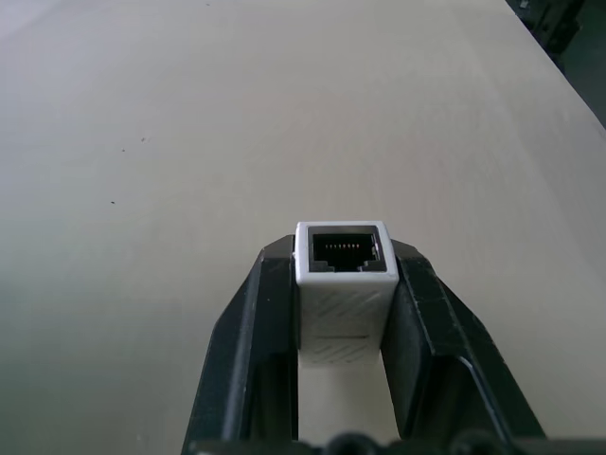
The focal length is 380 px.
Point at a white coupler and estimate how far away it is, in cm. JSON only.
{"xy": [341, 289], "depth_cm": 7.3}
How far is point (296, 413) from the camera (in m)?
0.064
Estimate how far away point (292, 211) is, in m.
0.131
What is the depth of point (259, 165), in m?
0.146
